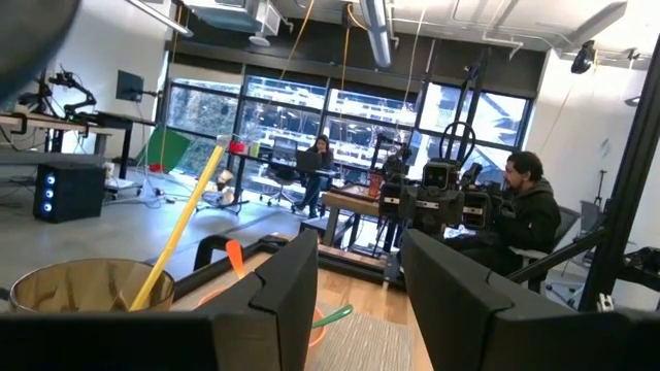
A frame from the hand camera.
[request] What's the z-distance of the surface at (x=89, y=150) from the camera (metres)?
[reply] I'd say 3.584 metres.
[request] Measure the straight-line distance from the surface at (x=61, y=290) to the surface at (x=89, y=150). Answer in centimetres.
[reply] Best guess: 418.5 centimetres.
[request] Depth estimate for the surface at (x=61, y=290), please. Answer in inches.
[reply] Estimated at 8.9 inches.
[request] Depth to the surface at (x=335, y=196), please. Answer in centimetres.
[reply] The depth is 208.0 centimetres.
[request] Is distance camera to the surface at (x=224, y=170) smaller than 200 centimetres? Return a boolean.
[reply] False
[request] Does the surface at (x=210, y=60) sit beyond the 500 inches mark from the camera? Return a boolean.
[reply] False
